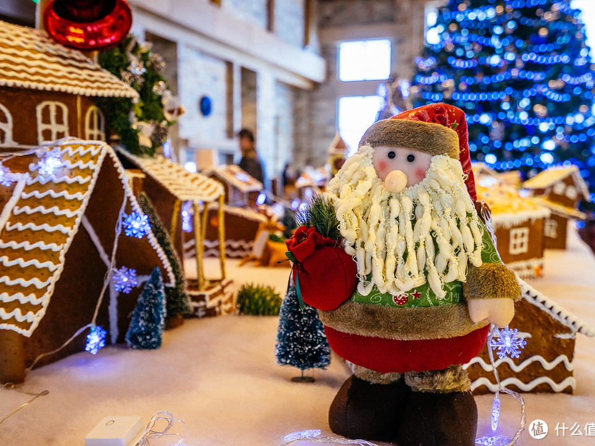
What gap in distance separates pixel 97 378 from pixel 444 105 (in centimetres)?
164

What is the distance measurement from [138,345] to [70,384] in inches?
16.3

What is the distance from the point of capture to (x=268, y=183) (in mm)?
9940

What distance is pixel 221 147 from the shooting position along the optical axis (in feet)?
29.3

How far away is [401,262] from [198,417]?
0.87 m

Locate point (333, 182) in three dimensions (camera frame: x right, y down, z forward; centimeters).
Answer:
(11, -13, 147)

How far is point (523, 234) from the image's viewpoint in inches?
130

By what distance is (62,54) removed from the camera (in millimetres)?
2243

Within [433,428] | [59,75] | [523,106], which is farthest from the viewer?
[523,106]

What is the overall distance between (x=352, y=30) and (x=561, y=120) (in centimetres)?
720

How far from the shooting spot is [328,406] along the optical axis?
5.53 feet

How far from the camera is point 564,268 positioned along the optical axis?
389 centimetres

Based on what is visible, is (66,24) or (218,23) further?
(218,23)

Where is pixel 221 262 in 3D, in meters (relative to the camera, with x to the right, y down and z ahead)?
(-0.50, 0.26, 3.14)

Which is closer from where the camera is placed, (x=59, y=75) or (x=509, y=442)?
(x=509, y=442)

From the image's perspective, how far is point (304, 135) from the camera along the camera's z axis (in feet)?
42.6

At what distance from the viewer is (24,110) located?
2.05m

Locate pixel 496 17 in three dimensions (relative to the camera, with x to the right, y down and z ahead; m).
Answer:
(2.73, -2.81, 6.51)

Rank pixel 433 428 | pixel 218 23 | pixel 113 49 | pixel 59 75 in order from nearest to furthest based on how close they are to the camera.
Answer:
pixel 433 428, pixel 59 75, pixel 113 49, pixel 218 23

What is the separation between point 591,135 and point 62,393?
7087mm

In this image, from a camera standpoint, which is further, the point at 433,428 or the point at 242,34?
the point at 242,34

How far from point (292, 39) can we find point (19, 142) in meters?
10.2

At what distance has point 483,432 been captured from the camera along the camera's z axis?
1537mm
